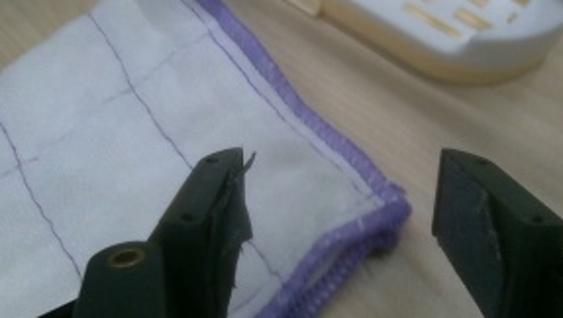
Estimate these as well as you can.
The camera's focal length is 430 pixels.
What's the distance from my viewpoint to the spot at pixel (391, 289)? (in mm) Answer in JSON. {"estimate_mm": 125}
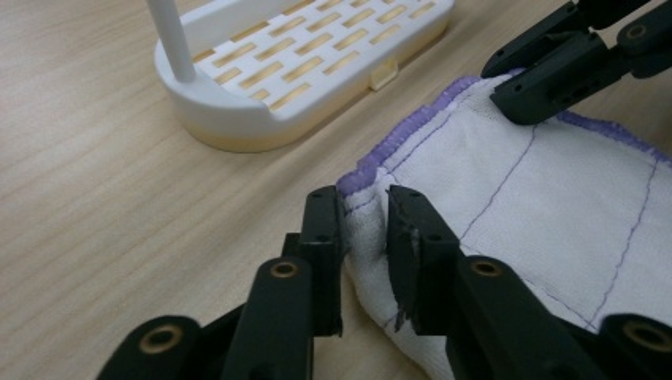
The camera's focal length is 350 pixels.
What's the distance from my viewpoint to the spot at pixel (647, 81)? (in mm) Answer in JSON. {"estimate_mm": 183}
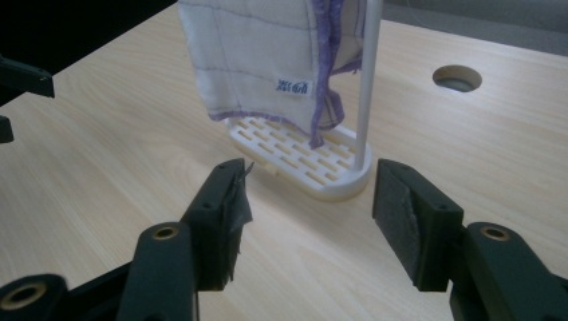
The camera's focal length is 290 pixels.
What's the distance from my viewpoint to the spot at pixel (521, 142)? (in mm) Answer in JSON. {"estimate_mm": 260}
